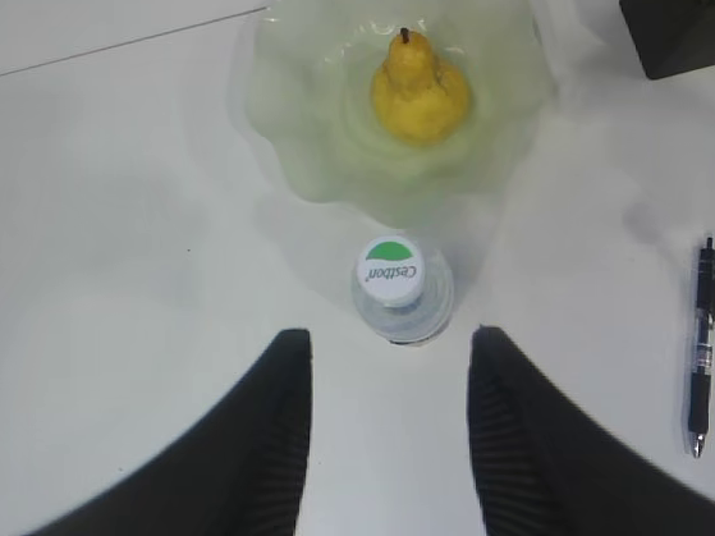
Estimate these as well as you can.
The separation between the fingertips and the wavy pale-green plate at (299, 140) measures 0.36 m.
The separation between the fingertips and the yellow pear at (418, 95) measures 0.33 m.
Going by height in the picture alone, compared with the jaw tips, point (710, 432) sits lower.
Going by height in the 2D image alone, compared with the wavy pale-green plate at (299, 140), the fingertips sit lower.
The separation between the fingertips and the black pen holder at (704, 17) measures 0.37 m.
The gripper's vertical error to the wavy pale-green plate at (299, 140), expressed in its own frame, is 0.05 m down.
